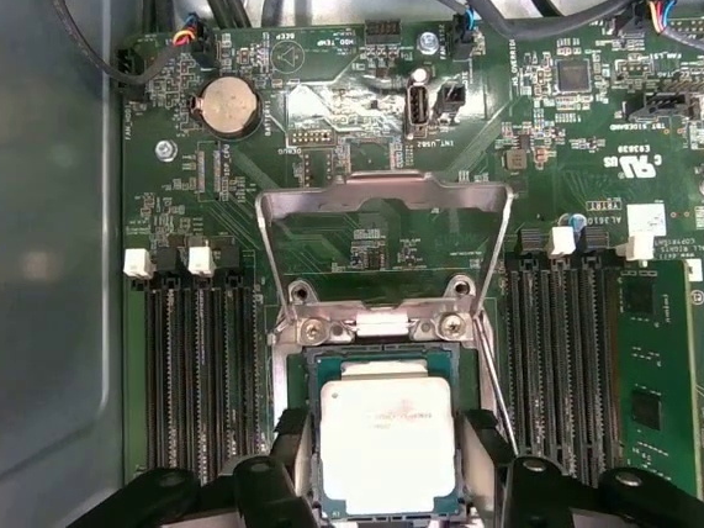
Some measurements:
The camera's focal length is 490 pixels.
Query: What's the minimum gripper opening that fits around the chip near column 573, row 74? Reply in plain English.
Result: The estimated width of the chip near column 573, row 74 is 1.2 cm.
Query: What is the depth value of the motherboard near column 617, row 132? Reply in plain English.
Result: The depth at the motherboard near column 617, row 132 is 17.3 cm.
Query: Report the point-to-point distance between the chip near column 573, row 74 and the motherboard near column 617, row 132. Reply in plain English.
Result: The Euclidean distance from the chip near column 573, row 74 to the motherboard near column 617, row 132 measures 2.6 cm.
